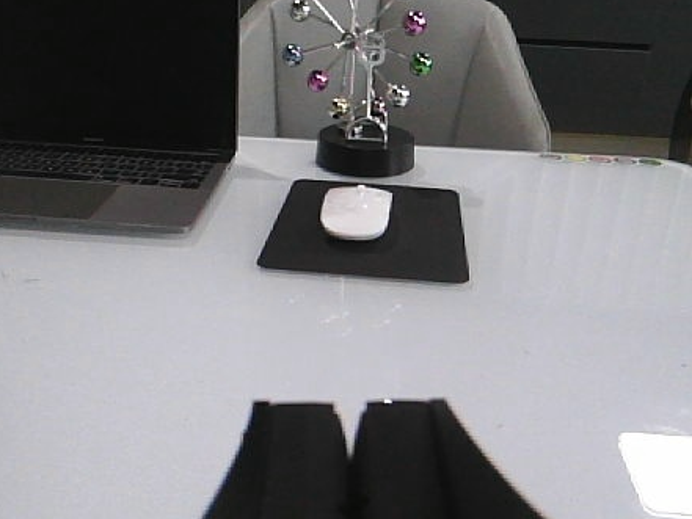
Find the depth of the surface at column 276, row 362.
474 mm

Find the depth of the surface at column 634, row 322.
547 mm

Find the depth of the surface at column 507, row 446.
414 mm

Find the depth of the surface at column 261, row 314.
530 mm

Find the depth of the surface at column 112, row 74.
804 mm

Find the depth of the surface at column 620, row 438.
426 mm

